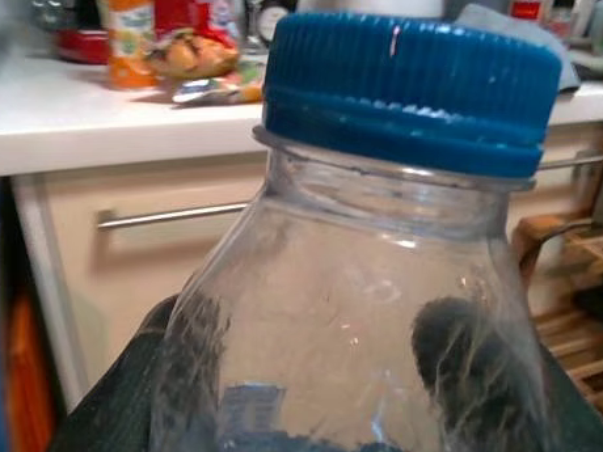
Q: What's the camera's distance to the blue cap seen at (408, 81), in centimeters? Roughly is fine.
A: I'd say 6 centimeters.
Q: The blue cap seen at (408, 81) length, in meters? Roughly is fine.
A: Somewhere around 0.03 meters.
